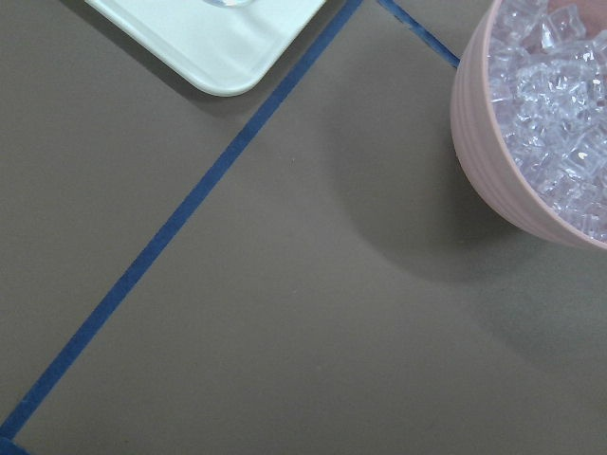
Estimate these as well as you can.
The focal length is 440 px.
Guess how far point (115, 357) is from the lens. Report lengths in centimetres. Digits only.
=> 27.1
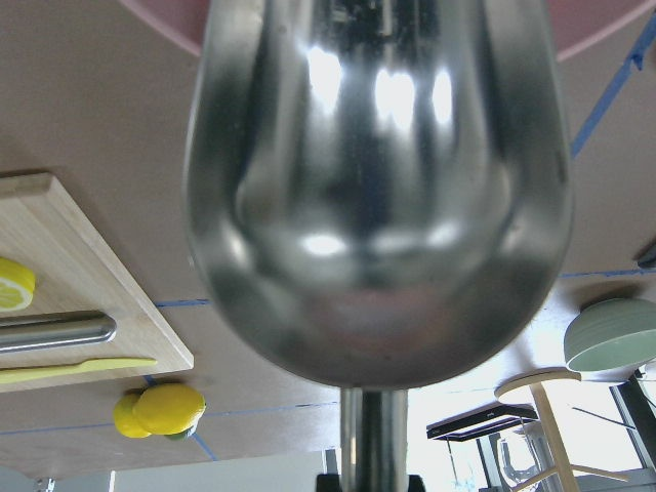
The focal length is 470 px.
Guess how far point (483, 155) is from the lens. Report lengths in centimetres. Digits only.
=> 10.5
